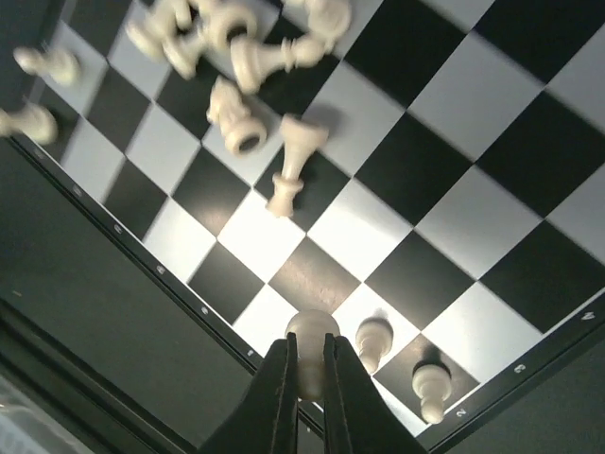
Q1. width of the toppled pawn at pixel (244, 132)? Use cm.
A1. 1.4 cm

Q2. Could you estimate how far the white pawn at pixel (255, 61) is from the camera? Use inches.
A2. 5.4 in

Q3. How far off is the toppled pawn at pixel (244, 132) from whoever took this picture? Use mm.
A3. 143 mm

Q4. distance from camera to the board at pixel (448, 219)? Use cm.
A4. 14.1 cm

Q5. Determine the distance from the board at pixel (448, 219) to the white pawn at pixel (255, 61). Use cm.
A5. 9.4 cm

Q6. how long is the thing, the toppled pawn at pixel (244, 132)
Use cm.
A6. 3.1 cm

